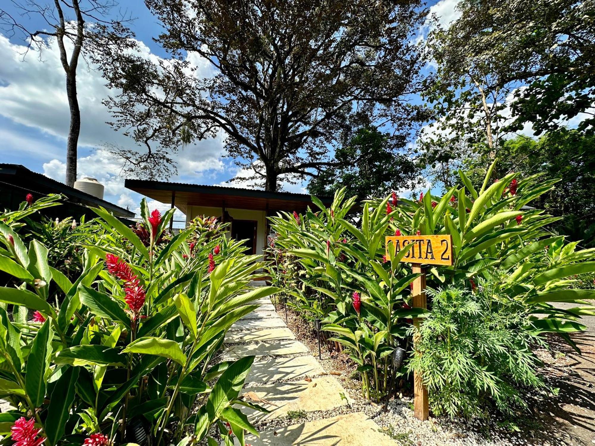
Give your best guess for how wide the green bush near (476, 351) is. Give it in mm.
The green bush near (476, 351): about 943 mm.
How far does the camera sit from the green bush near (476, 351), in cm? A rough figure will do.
About 207 cm.
